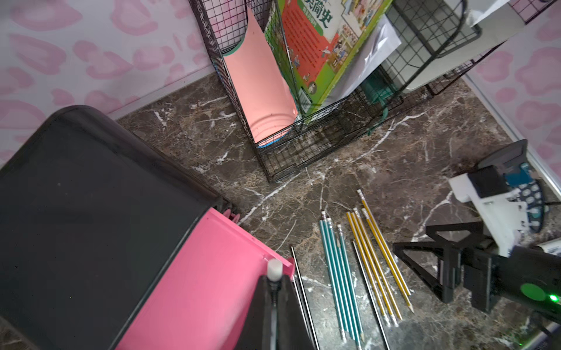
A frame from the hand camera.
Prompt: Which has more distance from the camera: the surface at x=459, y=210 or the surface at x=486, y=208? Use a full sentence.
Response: Of the surface at x=486, y=208 and the surface at x=459, y=210, the more remote from the camera is the surface at x=459, y=210.

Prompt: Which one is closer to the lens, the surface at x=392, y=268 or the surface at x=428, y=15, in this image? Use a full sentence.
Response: Of the surface at x=392, y=268 and the surface at x=428, y=15, the camera is closer to the surface at x=428, y=15.

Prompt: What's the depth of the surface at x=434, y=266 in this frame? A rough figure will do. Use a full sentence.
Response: The z-distance from the camera to the surface at x=434, y=266 is 36 centimeters.

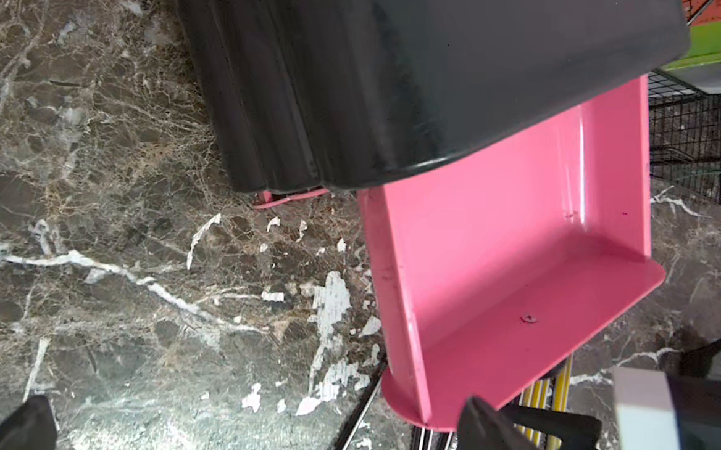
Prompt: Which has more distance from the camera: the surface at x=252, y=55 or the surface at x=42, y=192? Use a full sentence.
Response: Of the surface at x=42, y=192 and the surface at x=252, y=55, the more remote from the camera is the surface at x=42, y=192.

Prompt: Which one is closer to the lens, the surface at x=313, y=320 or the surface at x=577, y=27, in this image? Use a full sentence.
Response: Of the surface at x=313, y=320 and the surface at x=577, y=27, the camera is closer to the surface at x=577, y=27.

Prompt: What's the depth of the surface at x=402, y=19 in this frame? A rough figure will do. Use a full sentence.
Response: The z-distance from the camera to the surface at x=402, y=19 is 13 centimeters.

